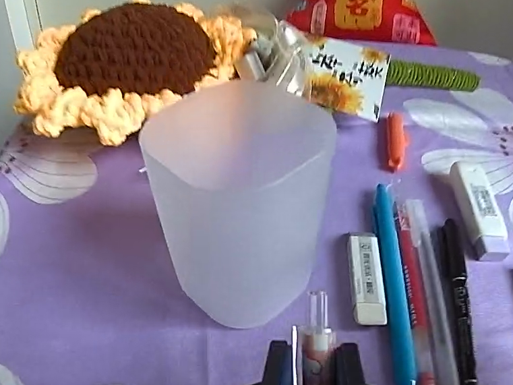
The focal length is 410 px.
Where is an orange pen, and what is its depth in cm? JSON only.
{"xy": [397, 140], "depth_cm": 30.0}
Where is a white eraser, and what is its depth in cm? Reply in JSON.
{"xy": [367, 280], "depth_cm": 21.8}
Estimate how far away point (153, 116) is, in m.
0.15
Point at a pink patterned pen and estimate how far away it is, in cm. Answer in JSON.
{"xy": [318, 338], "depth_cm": 11.9}
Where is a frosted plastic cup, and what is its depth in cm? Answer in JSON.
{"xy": [240, 156], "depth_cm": 14.1}
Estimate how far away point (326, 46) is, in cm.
34.5
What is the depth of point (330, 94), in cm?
30.3
